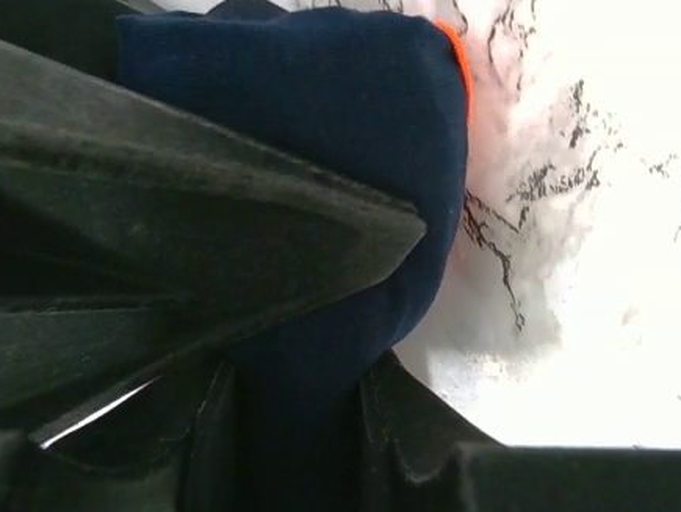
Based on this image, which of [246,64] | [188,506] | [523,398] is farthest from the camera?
[523,398]

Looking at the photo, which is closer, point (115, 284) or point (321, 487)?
point (115, 284)

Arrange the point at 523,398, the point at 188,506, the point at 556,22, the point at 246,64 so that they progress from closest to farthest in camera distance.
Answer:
the point at 188,506
the point at 246,64
the point at 556,22
the point at 523,398

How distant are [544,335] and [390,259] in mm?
56

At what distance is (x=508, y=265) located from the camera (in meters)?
0.134

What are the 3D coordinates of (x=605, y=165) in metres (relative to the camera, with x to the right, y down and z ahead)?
(0.052, -0.018, 0.120)

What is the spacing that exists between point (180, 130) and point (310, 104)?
0.026 metres

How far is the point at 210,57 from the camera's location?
0.090 meters

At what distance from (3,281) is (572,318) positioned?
0.111 metres

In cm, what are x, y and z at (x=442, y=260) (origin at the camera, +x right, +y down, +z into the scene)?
(1.9, 0.1, 11.3)

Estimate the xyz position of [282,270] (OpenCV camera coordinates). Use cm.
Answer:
(-0.9, 0.2, 9.2)

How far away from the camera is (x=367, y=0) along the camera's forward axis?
122mm

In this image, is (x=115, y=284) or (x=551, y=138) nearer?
(x=115, y=284)

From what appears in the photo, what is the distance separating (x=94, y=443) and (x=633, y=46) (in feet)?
0.357

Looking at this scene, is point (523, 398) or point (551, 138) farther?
point (523, 398)

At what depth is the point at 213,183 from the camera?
7.4 centimetres

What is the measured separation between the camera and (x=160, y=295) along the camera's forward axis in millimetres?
87

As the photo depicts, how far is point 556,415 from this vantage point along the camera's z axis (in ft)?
0.476

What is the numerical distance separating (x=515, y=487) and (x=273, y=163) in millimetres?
58

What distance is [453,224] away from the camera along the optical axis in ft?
0.367

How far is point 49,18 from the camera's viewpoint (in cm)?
10.0

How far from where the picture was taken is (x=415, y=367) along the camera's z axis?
5.98 inches
